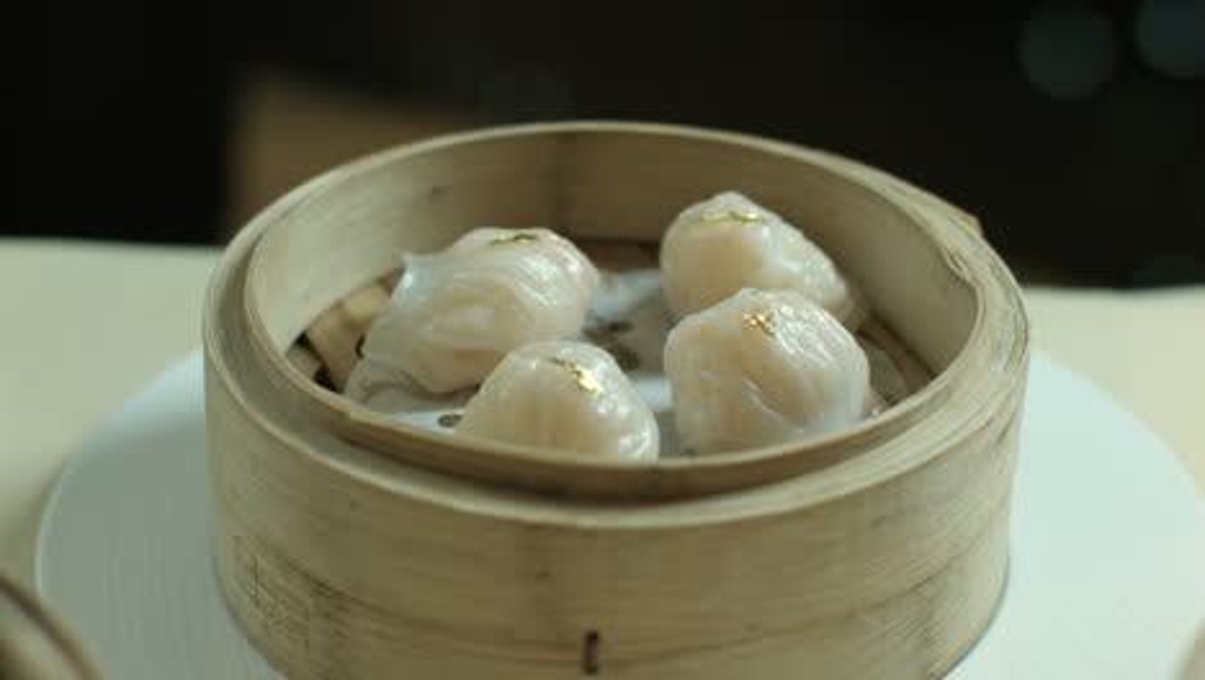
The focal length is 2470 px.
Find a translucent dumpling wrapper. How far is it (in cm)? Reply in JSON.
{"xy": [480, 305], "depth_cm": 48.8}
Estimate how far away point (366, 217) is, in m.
0.52
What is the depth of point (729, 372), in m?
0.46
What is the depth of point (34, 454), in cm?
51.2
